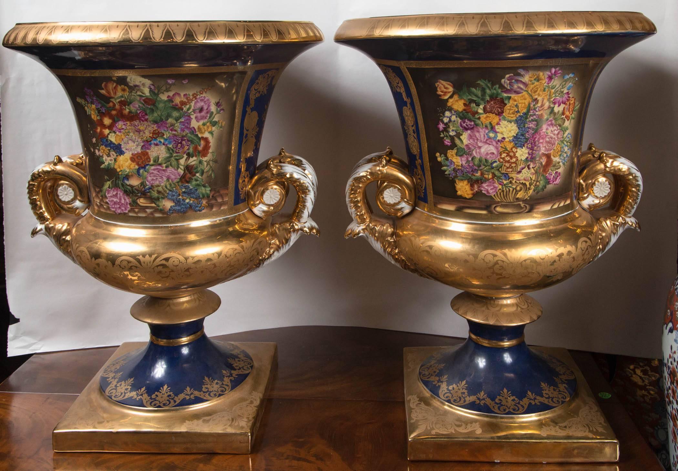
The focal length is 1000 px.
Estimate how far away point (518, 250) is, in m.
1.45
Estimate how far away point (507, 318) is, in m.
1.55
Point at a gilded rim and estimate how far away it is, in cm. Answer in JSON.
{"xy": [497, 25], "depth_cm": 131.0}
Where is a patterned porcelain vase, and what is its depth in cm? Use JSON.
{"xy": [494, 195], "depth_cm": 145.1}
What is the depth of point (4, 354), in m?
1.99
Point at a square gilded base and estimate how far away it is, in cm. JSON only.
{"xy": [170, 423], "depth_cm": 155.1}
